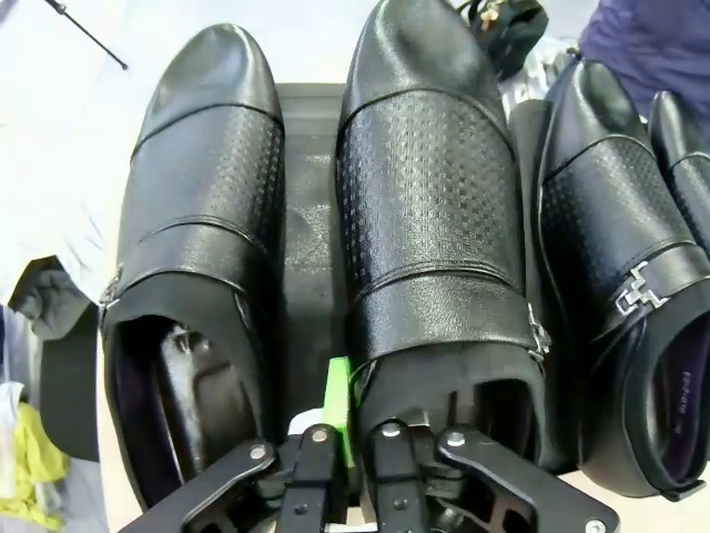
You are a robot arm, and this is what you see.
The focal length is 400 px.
Identify whichever of the spot at (313, 21) and the spot at (514, 32) lies farther from the camera.
the spot at (313, 21)
which one closer to camera, the spot at (264, 28) or the spot at (463, 277)?
the spot at (463, 277)
Say which is nearer to the lens: the spot at (124, 106) or the spot at (284, 90).
the spot at (284, 90)
How far does the spot at (634, 482) lie from the point of view of this shot? (Unit: feet)
approximately 0.5 ft
The spot at (124, 106) and the spot at (313, 21): distance? (Unit: feet)
approximately 3.1 ft
